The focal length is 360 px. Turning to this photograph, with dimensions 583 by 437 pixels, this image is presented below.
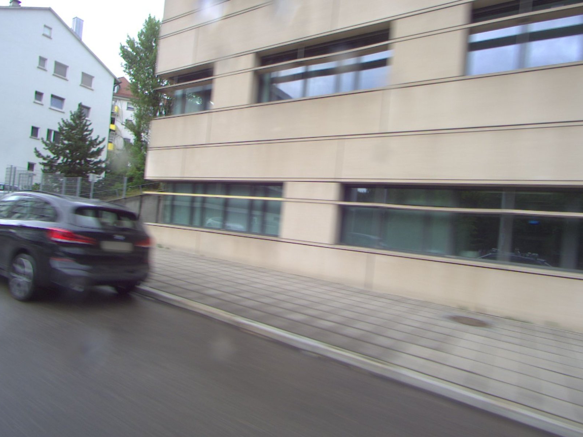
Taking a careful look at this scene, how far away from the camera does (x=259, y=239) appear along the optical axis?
1151 cm

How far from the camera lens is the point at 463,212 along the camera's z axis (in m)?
8.76

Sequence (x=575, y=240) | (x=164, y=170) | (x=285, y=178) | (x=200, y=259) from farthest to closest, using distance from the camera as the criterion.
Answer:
(x=164, y=170) > (x=200, y=259) > (x=285, y=178) > (x=575, y=240)

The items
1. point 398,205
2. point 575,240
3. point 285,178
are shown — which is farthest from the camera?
point 285,178

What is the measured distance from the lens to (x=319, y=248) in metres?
10.3

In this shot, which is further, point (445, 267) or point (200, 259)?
point (200, 259)

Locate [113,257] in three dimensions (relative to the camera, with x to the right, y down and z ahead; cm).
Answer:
(-274, 58, 555)

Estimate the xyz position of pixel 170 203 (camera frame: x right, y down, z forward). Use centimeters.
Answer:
(-501, -62, 1501)

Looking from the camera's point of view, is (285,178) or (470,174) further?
(285,178)

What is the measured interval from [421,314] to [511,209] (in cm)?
329

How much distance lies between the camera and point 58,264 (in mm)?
5036

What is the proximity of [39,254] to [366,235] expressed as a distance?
299 inches

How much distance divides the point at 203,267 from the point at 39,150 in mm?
26947

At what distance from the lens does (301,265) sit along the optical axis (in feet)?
34.8

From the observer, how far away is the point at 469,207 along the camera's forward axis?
874 centimetres

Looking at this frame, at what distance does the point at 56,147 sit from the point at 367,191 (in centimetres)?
2365

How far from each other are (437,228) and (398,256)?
47.7 inches

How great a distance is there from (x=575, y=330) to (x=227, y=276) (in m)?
7.89

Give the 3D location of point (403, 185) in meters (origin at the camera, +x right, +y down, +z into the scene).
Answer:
(2.84, -0.80, 9.12)

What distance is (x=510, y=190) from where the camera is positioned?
26.4ft

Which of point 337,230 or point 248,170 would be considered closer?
point 337,230

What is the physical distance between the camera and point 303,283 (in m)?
9.96

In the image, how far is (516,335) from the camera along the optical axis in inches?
260
